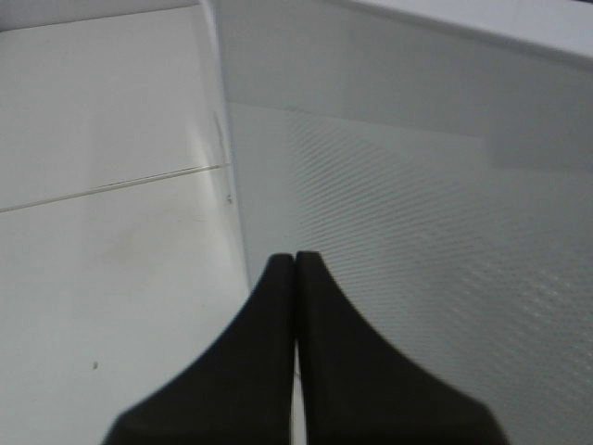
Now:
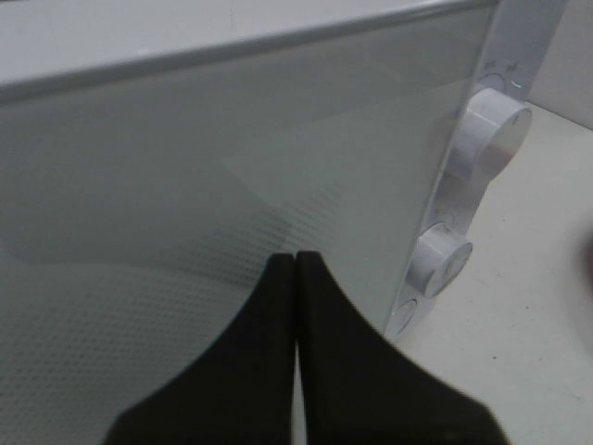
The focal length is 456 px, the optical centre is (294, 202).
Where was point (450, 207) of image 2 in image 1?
out of view
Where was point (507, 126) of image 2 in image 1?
out of view
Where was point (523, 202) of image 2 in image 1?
out of view
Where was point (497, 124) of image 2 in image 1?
out of view
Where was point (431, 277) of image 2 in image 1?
out of view
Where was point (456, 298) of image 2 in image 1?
out of view
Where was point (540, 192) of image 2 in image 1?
out of view
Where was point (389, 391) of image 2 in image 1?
on the gripper
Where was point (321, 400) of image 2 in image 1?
on the gripper
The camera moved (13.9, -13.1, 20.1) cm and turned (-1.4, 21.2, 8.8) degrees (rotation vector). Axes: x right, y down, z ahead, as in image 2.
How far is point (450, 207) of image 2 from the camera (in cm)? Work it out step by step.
Match in image 1: out of view, so can't triangulate
Depth ≈ 23.8 cm
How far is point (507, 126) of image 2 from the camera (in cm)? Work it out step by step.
Match in image 1: out of view, so can't triangulate
Depth ≈ 18.4 cm
